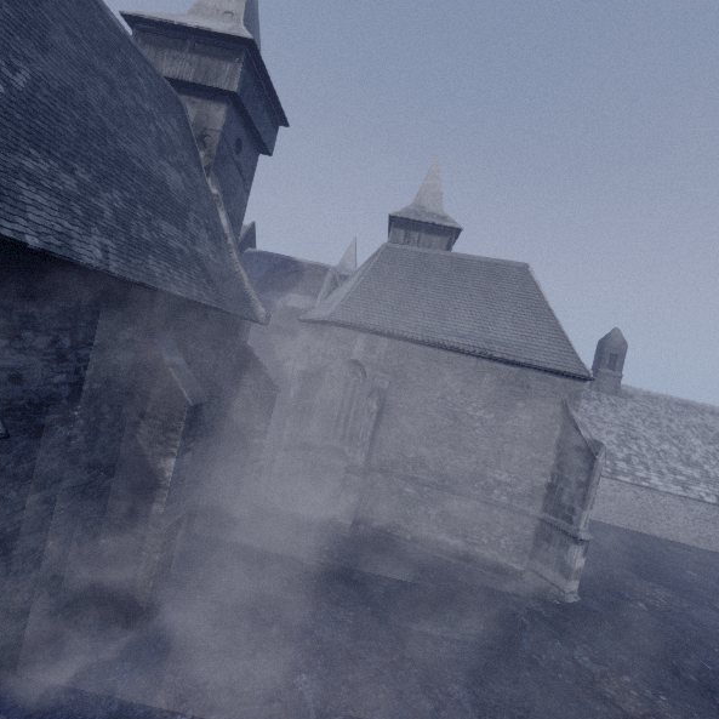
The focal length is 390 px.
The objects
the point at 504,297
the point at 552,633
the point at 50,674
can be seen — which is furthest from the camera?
the point at 504,297

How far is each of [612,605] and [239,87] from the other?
852 inches

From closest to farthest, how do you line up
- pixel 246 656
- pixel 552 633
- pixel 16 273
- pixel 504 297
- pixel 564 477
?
1. pixel 16 273
2. pixel 246 656
3. pixel 552 633
4. pixel 564 477
5. pixel 504 297

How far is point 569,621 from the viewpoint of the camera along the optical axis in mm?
12083

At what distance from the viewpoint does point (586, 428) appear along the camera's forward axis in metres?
13.4

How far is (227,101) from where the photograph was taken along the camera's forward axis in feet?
41.6

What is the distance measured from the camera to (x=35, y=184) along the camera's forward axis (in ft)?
17.2

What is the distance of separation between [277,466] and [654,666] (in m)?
13.1

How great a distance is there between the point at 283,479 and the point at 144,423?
8.37 metres

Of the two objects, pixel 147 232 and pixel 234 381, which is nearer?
pixel 147 232

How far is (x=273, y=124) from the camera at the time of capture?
1543 cm

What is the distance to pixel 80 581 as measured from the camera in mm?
7604

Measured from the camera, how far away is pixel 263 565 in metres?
11.3

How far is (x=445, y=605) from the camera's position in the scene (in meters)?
11.4

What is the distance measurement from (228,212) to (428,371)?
9.64m

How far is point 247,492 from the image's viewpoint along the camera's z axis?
1305 centimetres

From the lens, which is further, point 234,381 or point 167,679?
point 234,381

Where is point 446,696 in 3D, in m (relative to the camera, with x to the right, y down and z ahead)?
(1.84, 7.07, 8.15)

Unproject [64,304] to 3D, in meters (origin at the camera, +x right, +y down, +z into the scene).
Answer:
(-4.42, -0.82, 5.83)

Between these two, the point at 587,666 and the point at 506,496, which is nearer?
the point at 587,666

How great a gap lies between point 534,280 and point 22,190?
55.0 ft

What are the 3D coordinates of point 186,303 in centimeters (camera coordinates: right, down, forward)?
(-399, -128, 894)

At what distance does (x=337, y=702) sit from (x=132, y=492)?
5.74 metres
